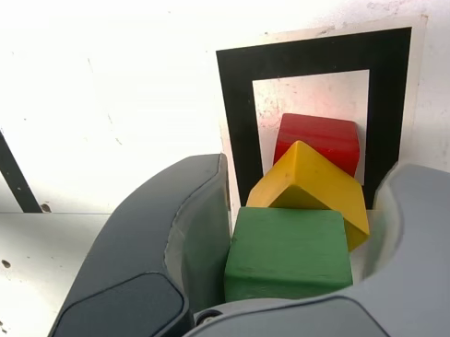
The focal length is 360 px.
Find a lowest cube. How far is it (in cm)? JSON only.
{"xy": [320, 141], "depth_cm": 17.9}
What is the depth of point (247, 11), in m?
0.18
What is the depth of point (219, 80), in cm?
20.5
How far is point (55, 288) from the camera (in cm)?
35.3
